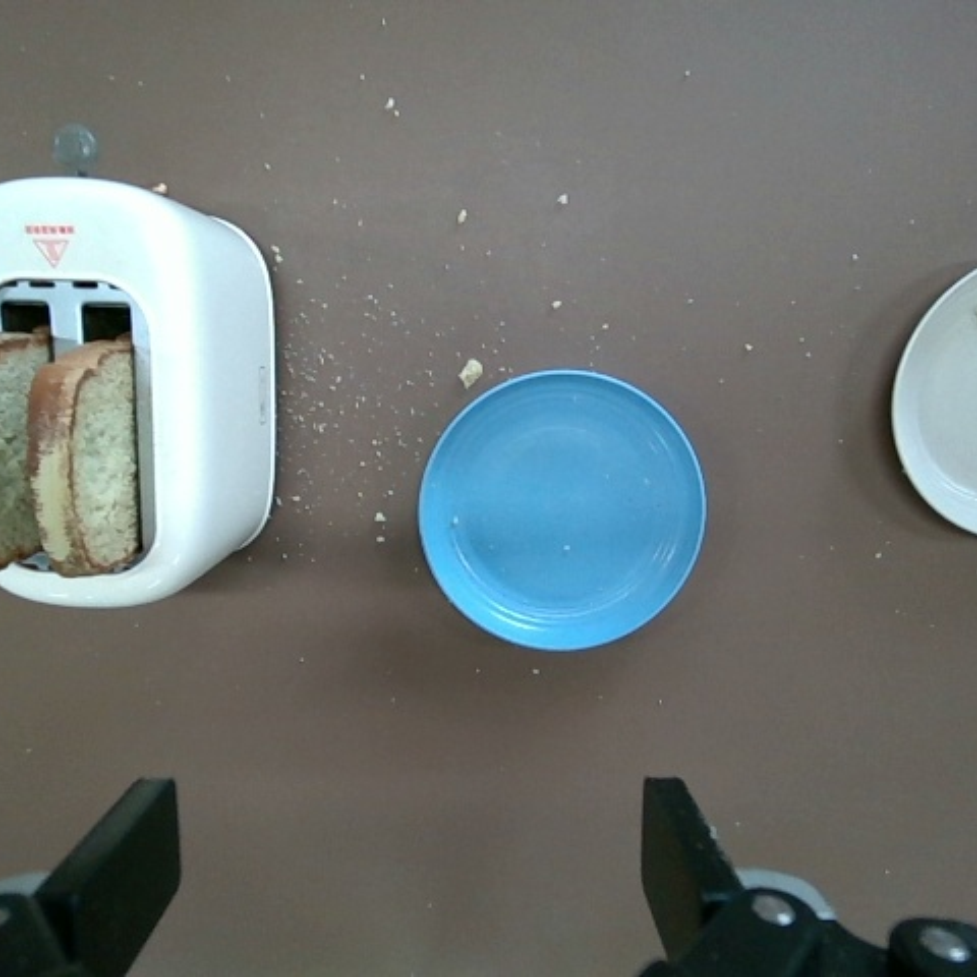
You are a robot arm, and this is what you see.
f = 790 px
Question: Estimate the offset from the camera to the toaster in cm, expressed along x forward, y left, z up.
Answer: (38.4, 18.8, 11.8)

